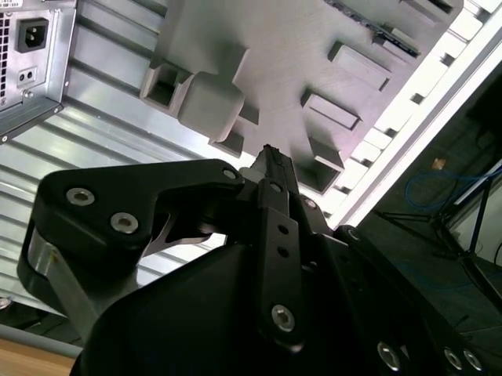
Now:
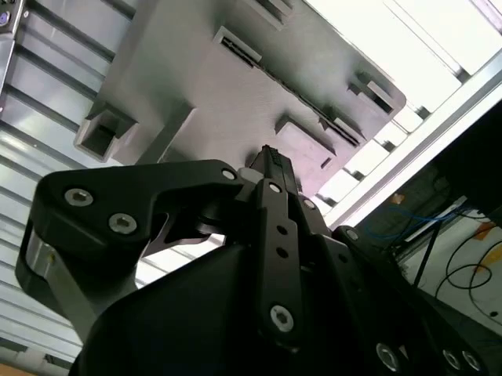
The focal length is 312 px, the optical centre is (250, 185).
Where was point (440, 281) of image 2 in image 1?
[498, 245]
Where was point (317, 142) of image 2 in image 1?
[373, 62]
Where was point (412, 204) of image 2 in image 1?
[456, 167]
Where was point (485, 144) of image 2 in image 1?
out of view
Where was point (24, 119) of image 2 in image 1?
[88, 91]
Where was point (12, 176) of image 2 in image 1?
[81, 152]
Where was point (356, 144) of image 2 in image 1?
[416, 55]
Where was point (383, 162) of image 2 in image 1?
[442, 78]
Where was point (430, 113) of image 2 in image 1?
[489, 14]
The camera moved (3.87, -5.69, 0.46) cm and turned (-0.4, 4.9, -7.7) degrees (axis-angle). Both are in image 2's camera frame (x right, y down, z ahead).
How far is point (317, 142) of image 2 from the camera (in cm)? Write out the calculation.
In image 1: (373, 62)
Lens distortion: small
With the camera's turn undone = (373, 62) rotated by (0.4, -4.9, 7.7) degrees = (358, 79)
Parallax in y = 79 - 142 = -63 px
Pixels from centre = 79 - 185 = -106 px
Depth = (focal length × move down - pixels from centre × move ahead) / parallax = (312 × (-5.69) - (-106) × 0.46) / (-63) = (-1775.28 - (-48.76)) / (-63) = -1726.52 / (-63) = 27.4 cm
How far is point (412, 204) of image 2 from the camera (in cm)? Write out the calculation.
In image 1: (456, 167)
Lens distortion: small
With the camera's turn undone = (456, 167) rotated by (0.4, -4.9, 7.7) degrees = (420, 190)
Parallax in y = 190 - 204 = -14 px
Pixels from centre = 190 - 185 = 5 px
Depth = (focal length × move down - pixels from centre × move ahead) / parallax = (312 × (-5.69) - 5 × 0.46) / (-14) = (-1775.28 - 2.3) / (-14) = -1777.58 / (-14) = 127.0 cm
